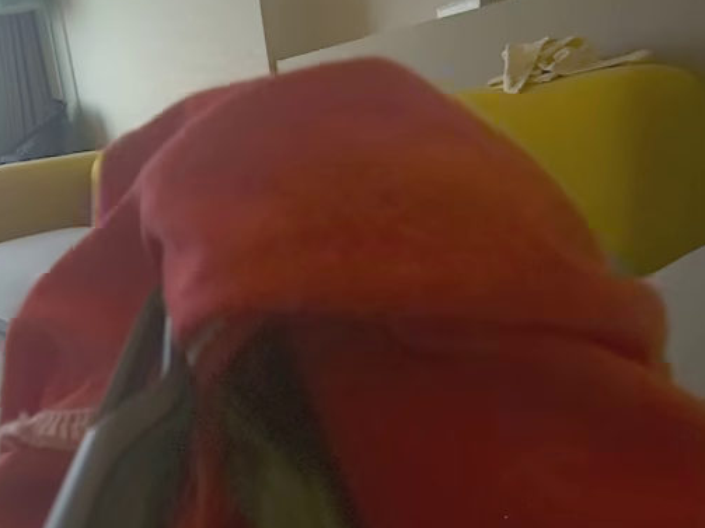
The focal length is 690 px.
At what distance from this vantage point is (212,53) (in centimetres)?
248.8

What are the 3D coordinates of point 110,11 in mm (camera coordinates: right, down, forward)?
(-1064, -1121, 2867)

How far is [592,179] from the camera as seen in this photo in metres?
1.370

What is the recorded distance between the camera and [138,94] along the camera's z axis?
113.19 inches

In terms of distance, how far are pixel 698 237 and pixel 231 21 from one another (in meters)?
1.636

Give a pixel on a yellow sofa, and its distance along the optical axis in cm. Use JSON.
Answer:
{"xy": [624, 142], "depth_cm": 132.2}

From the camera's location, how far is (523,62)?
149.5cm

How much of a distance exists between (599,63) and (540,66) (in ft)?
0.361

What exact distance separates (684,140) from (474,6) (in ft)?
2.318

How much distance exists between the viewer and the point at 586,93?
1.359m

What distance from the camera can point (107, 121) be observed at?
3115 mm

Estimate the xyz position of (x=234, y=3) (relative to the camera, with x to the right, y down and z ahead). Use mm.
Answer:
(-407, -915, 2337)

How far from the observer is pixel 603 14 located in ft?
5.081

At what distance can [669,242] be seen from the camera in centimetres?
139.0
